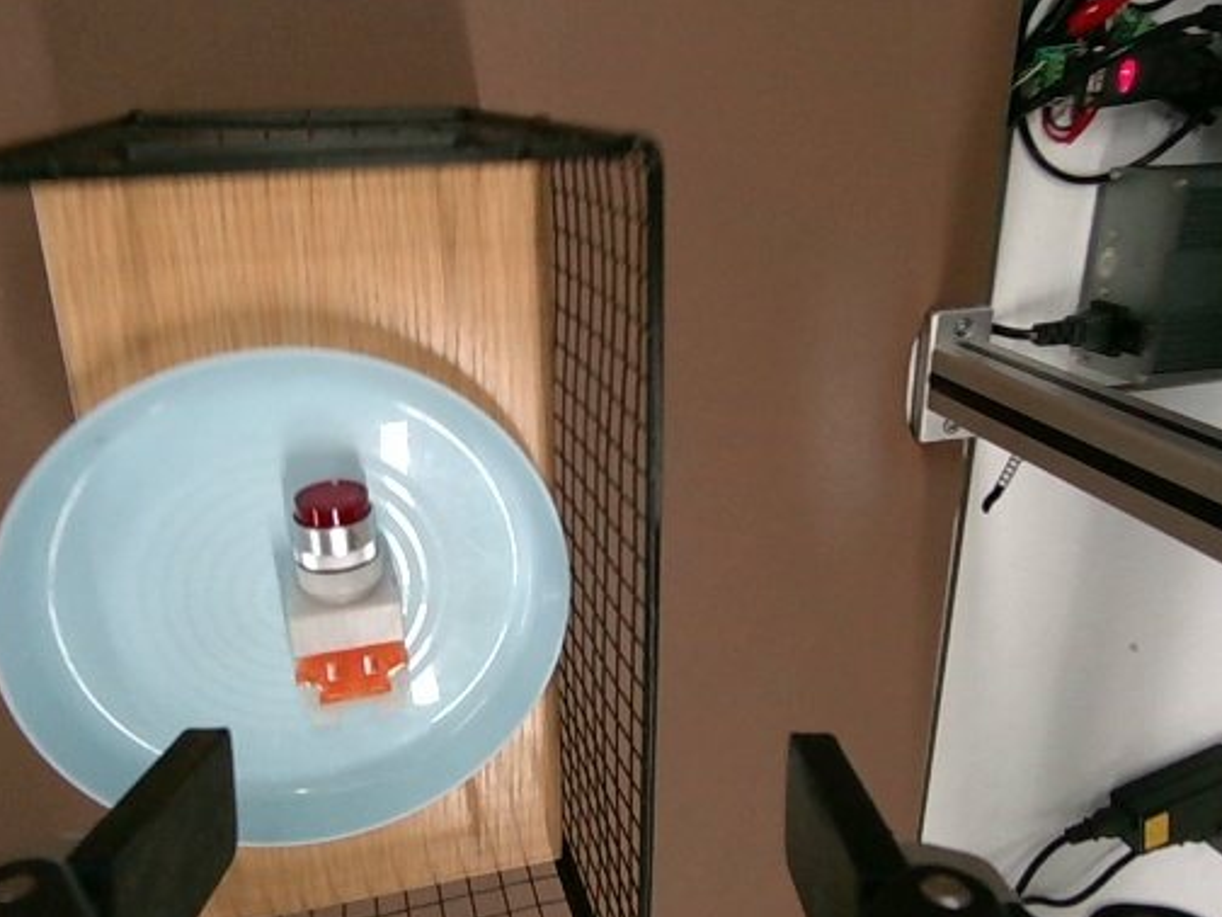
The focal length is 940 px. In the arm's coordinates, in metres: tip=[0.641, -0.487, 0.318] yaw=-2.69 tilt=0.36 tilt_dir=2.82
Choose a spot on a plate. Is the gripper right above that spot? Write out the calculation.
Plate: at (139, 571)
Where the gripper would land: (409, 459)
Gap right in the picture ≈ -0.091 m
Gap up in the picture ≈ -0.029 m
Picture right, in the arm's axes = (cos(yaw), sin(yaw)) = (cos(-2.69), sin(-2.69)) = (-0.900, -0.436)
Picture up, in the arm's axes = (-sin(yaw), cos(yaw)) = (0.436, -0.900)
Move = gap right × picture right + gap up × picture up = -0.091 × (-0.900, -0.436) + (-0.029) × (0.436, -0.900) = (0.069, 0.066) m
Target = tip + move = (0.641, -0.487) + (0.069, 0.066) = (0.710, -0.421) m
Length of the move = √(0.069² + 0.066²) = 0.095 m
Lined up (within 0.02 m)? 0.095 ≥ 0.02, so no
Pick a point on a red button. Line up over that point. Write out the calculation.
Red button: at (333, 503)
Where the gripper would land: (409, 459)
Gap right in the picture ≈ -0.027 m
Gap up in the picture ≈ -0.009 m
Picture right, in the arm's axes = (cos(yaw), sin(yaw)) = (cos(-2.69), sin(-2.69)) = (-0.900, -0.436)
Picture up, in the arm's axes = (-sin(yaw), cos(yaw)) = (0.436, -0.900)
Move = gap right × picture right + gap up × picture up = -0.027 × (-0.900, -0.436) + (-0.009) × (0.436, -0.900) = (0.020, 0.020) m
Target = tip + move = (0.641, -0.487) + (0.020, 0.020) = (0.661, -0.467) m
Length of the move = √(0.020² + 0.020²) = 0.028 m
Lined up before the move (within 0.02 m)? 0.028 ≥ 0.02, so no
